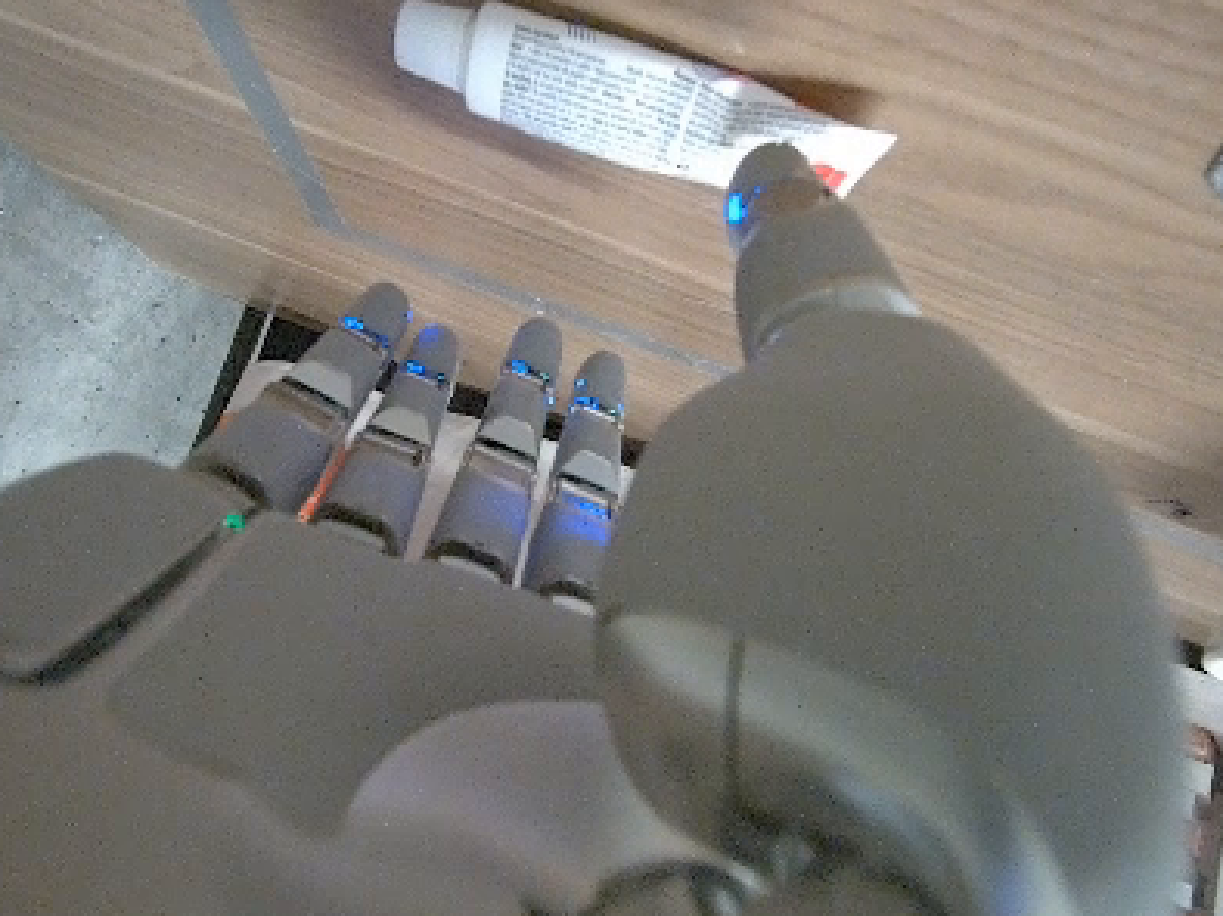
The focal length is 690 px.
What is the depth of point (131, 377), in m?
0.62
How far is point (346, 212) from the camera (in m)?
0.34
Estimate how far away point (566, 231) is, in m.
0.27
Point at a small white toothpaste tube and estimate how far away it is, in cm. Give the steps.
Location: (619, 97)
Opposite edges: (395, 32), (860, 177)
Span in pixels = √((860 - 395)² + (177 - 32)²) = 487 px
Actual span ≈ 11.8 cm
Depth = focal length × actual span / span in pixels = 690 × 11.8 / 487 = 16.7 cm
